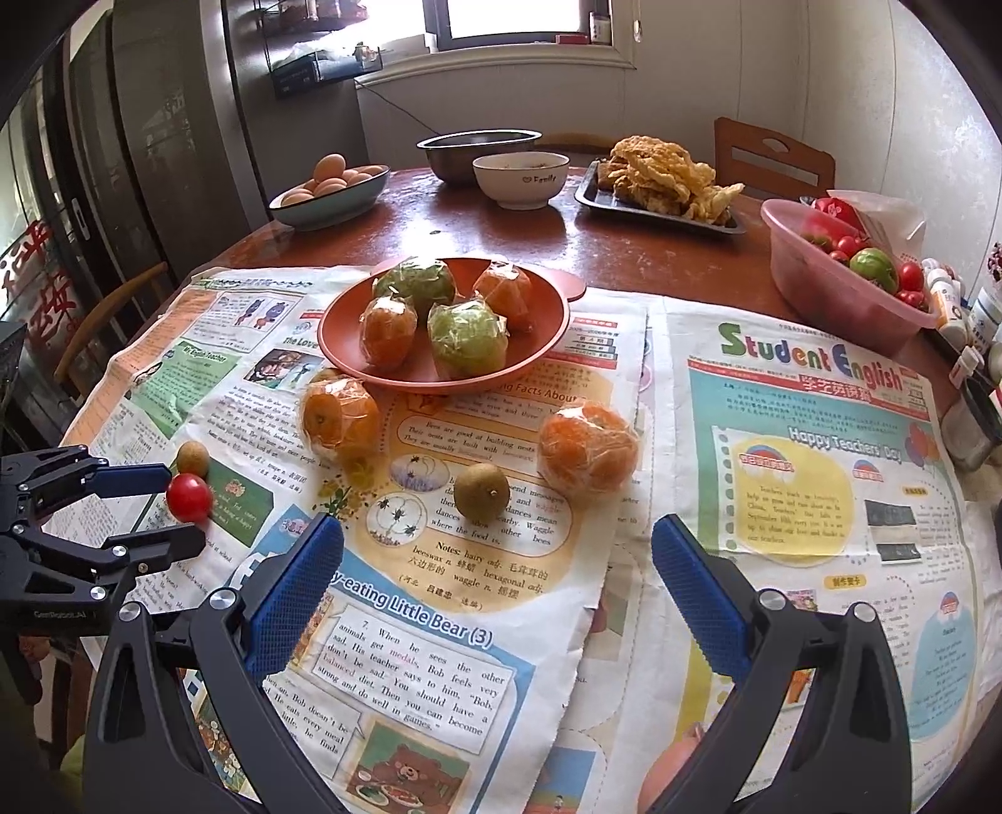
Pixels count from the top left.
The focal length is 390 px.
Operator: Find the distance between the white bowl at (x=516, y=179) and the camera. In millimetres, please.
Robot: Somewhere near 357mm.
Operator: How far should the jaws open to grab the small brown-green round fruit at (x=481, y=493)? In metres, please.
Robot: 0.023m wide.
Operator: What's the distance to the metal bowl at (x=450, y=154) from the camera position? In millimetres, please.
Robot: The depth is 437mm.
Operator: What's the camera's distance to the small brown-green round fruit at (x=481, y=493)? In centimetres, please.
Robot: 14.7cm.
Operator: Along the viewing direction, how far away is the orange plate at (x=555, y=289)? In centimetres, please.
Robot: Roughly 22.8cm from the viewpoint.
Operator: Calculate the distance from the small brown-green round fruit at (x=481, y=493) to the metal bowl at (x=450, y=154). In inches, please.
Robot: Close to 19.1in.
